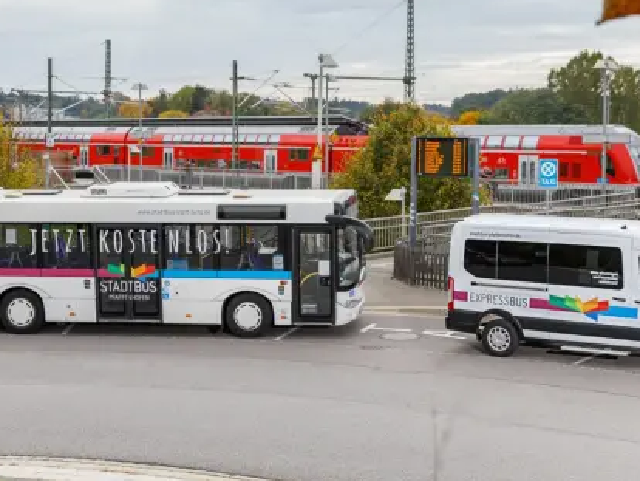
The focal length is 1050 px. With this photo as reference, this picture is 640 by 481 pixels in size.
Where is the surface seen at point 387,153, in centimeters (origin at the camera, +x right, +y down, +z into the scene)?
(219, -281, 3398)

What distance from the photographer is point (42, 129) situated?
228 feet

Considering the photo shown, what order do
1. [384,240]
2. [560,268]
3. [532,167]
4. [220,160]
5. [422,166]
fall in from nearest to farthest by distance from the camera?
[560,268] → [422,166] → [384,240] → [532,167] → [220,160]

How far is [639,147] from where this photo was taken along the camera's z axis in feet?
150

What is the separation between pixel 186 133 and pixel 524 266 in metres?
47.0

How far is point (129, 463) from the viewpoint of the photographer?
10.9 m

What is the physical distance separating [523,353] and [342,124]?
39285mm

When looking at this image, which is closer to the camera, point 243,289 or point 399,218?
point 243,289

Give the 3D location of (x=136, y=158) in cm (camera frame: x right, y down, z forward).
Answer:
(-1104, -494, 6315)

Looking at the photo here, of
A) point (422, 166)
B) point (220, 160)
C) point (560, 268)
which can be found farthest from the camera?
point (220, 160)

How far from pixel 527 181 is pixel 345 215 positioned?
2926cm

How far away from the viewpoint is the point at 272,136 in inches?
2199

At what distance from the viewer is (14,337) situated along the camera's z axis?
60.9 ft

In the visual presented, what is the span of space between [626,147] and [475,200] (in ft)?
79.8

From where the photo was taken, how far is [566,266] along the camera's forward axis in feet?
52.6

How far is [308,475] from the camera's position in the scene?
34.2 ft

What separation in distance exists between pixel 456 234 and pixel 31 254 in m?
7.64

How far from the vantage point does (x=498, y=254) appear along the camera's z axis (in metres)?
16.6

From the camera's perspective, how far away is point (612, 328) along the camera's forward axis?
51.5ft

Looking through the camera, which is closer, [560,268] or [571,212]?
[560,268]

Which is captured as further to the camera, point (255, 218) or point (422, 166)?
point (422, 166)

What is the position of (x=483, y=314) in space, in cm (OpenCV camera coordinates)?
(260, 118, 1673)

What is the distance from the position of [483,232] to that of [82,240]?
7119 mm
